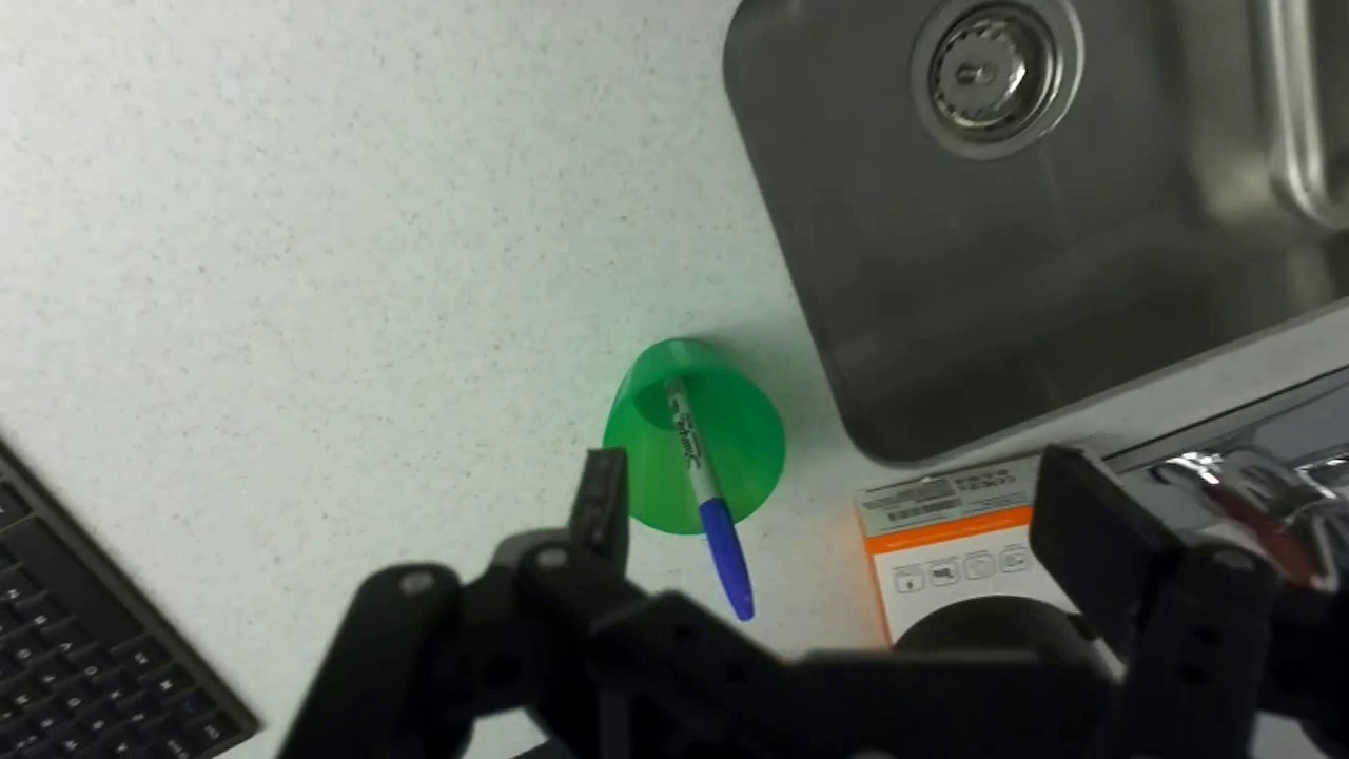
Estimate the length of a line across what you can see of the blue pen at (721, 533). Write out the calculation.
True span: about 9.9 cm
Edge pixels: (673, 380), (748, 619)
Span in the image = sqrt((748 - 673)^2 + (619 - 380)^2) = 250 px
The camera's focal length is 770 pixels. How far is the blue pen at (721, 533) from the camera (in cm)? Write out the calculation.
Distance from the camera = focal length * true span / span in the image = 770 * 9.9 / 250 = 30.5 cm
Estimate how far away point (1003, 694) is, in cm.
9.0
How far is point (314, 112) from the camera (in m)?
0.335
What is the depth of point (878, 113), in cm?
35.6
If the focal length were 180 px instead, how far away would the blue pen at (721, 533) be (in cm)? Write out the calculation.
Distance from the camera = focal length * true span / span in the image = 180 * 9.9 / 250 = 7.1 cm
